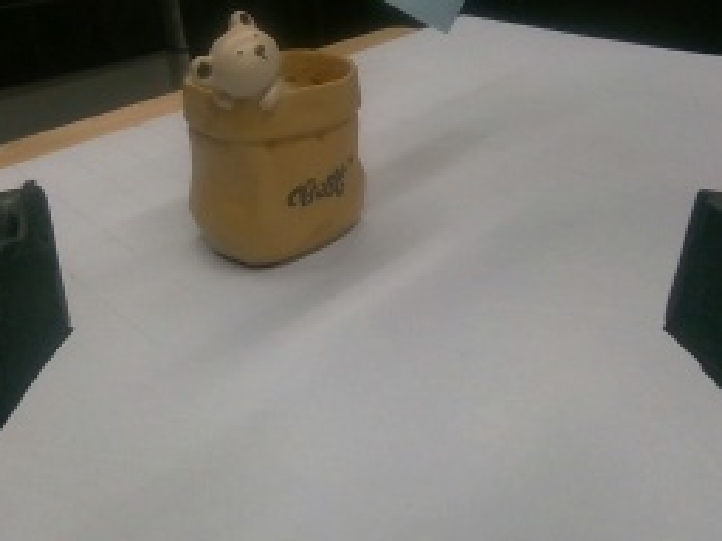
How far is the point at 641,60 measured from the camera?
74.5 centimetres

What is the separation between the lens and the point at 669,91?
2.135 ft

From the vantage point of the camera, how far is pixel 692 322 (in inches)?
3.55

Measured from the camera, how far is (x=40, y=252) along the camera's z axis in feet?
0.294

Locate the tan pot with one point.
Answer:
(277,156)

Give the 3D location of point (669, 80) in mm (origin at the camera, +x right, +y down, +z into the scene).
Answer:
(343, -212, 685)

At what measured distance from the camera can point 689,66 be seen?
724mm

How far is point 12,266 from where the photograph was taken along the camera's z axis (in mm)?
83

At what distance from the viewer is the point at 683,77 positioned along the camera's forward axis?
2.267ft

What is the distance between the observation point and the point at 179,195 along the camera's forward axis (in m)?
0.486
